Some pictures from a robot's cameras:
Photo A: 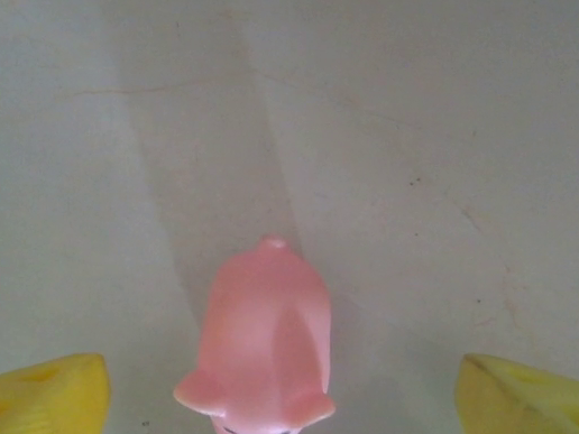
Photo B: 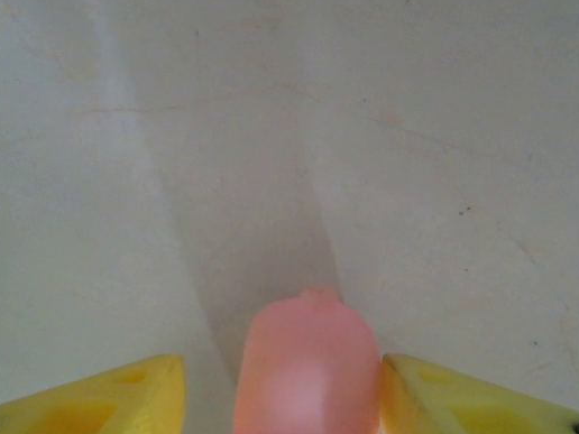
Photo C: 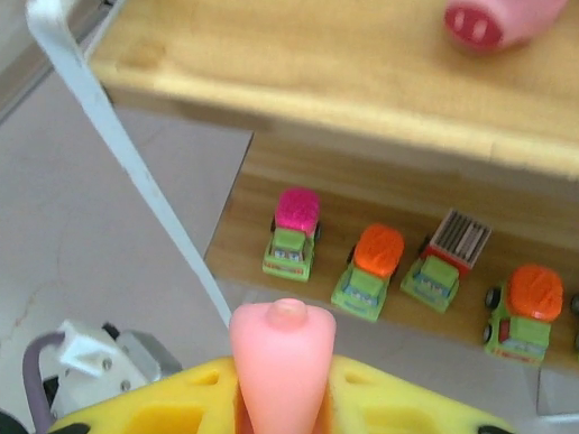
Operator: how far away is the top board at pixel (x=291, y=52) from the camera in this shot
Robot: ~133 millimetres
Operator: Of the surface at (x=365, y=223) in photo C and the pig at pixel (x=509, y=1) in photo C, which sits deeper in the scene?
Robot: the surface at (x=365, y=223) in photo C
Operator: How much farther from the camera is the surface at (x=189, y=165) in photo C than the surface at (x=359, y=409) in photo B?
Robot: 433 millimetres
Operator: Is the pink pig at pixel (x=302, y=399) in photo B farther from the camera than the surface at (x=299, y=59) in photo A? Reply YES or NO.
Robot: NO
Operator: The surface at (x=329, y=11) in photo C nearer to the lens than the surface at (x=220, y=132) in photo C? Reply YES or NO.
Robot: YES
